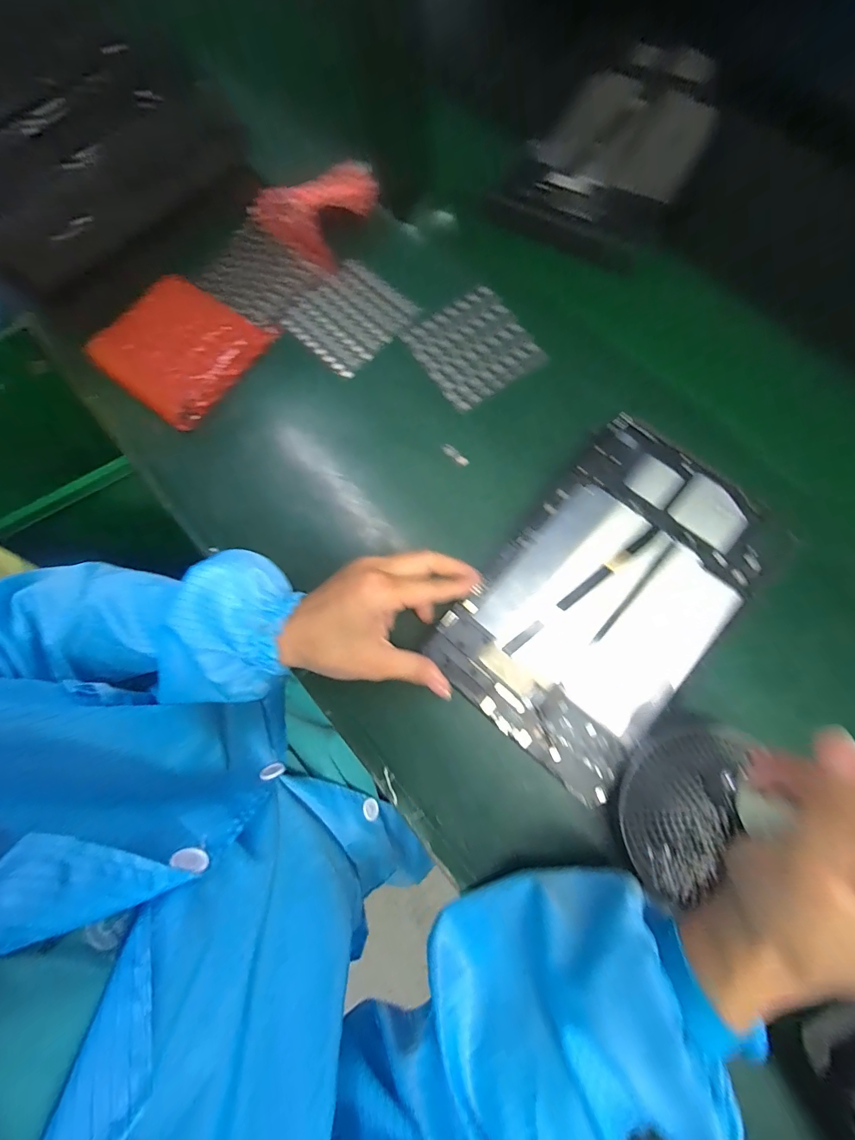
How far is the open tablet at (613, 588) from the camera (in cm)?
29.1
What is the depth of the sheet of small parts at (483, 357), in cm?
37.5
